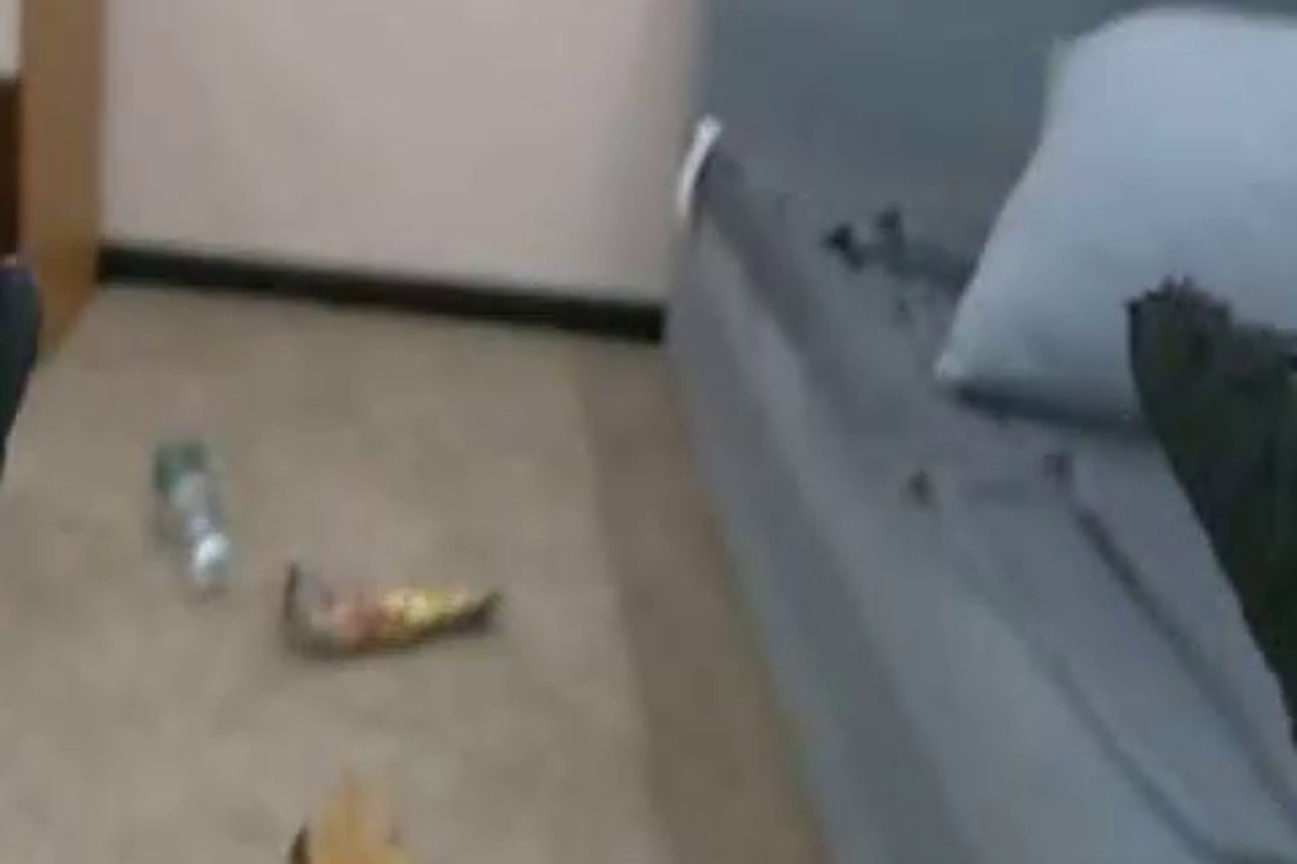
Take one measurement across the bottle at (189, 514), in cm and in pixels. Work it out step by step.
Actual size ~ 13.8 cm
Edges: (173, 443), (208, 590)
Apparent size = sqrt((208 - 173)**2 + (590 - 443)**2) = 151 px
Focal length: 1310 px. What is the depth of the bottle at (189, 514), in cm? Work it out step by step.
Depth = focal length * actual size / apparent size = 1310 * 13.8 / 151 = 119.7 cm
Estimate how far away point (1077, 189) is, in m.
0.84
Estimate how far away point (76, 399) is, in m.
1.55
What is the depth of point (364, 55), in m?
1.85
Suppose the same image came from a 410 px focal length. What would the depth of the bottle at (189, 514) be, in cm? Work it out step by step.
Depth = focal length * actual size / apparent size = 410 * 13.8 / 151 = 37.5 cm
